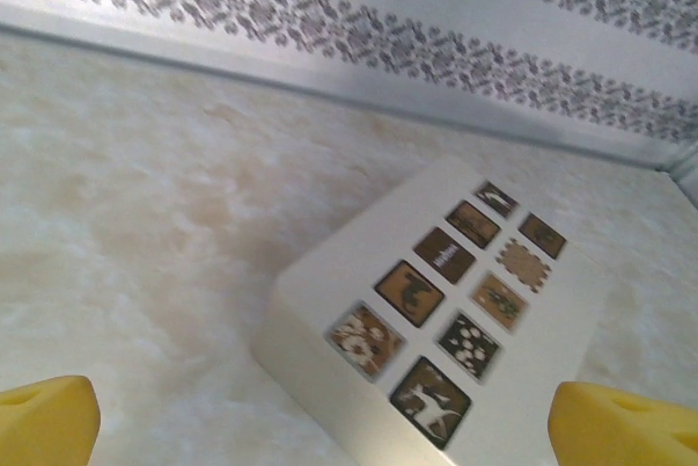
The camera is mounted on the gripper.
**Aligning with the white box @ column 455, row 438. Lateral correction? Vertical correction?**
Right by 2.8 inches and down by 5.2 inches

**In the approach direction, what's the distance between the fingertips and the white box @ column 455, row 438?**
4.0 inches

